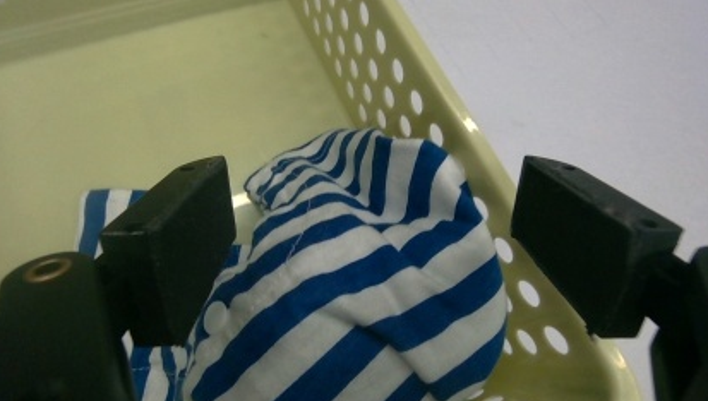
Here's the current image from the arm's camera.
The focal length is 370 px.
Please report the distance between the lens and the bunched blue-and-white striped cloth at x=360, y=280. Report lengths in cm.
That's 10.1 cm.
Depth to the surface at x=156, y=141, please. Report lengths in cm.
Around 20.0 cm.
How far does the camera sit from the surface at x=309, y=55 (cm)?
Approximately 22.3 cm.
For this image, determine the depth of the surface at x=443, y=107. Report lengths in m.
The surface at x=443, y=107 sits about 0.122 m away.
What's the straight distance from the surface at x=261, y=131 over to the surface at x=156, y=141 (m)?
Estimated: 0.056 m.
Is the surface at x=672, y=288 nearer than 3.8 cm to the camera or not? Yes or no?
No
